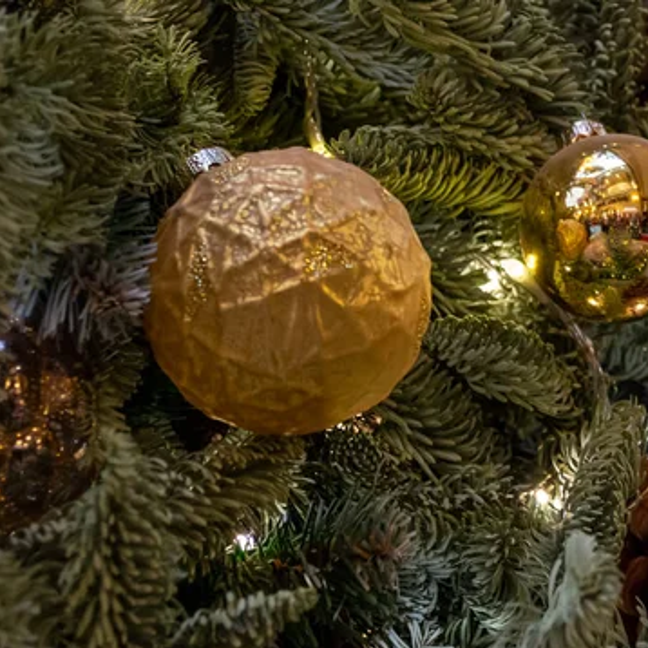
Exceeds 7 inches in width: the glittery brown ornament at (288, 294)?
[A] No
[B] Yes
A
Say the depth of the glittery brown ornament at (288, 294).
[A] 9.4 inches
[B] 21.0 inches
[C] 14.0 inches
B
